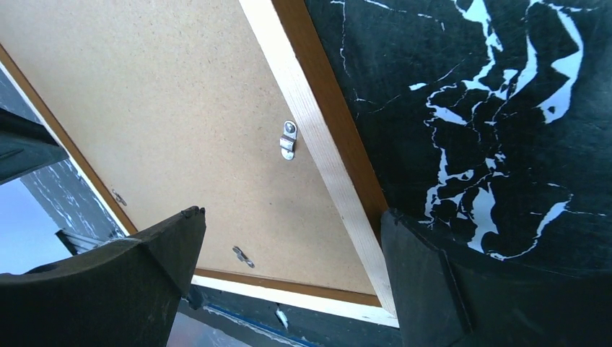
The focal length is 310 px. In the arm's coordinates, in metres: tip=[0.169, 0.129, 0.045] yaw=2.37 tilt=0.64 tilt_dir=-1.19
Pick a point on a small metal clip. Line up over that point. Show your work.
Small metal clip: pixel (289, 151)
Where the gripper would land: (316, 187)
Gap right in the image ≈ -0.016 m
Gap up in the image ≈ 0.018 m
Image right, in the arm's axes = (cos(yaw), sin(yaw)) = (cos(2.37), sin(2.37)) = (-0.717, 0.697)
Image up, in the arm's axes = (-sin(yaw), cos(yaw)) = (-0.697, -0.717)
Move = gap right · image right + gap up · image up = -0.016 · (-0.717, 0.697) + 0.018 · (-0.697, -0.717) = (-0.001, -0.024) m
Target = tip + move = (0.169, 0.129) + (-0.001, -0.024) = (0.168, 0.105) m
Length of the move = √((-0.001)² + (-0.024)²) = 0.024 m
Lined up before moving (within 0.02 m)? 0.024 ≥ 0.02, so no
